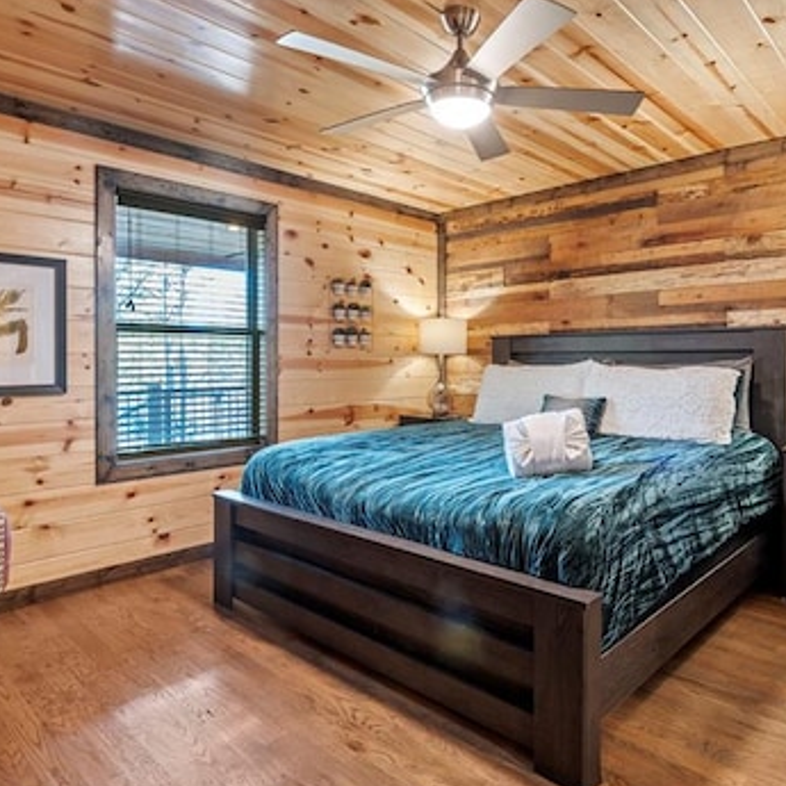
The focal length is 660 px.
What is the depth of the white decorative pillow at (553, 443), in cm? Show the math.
Edge pixels: (503, 449), (590, 438)
Real span ~ 34.4 cm
Apparent span = sqrt((590 - 503)**2 + (449 - 438)**2) = 88 px
Distance = focal length * real span / apparent span = 660 * 34.4 / 88 = 258.0 cm
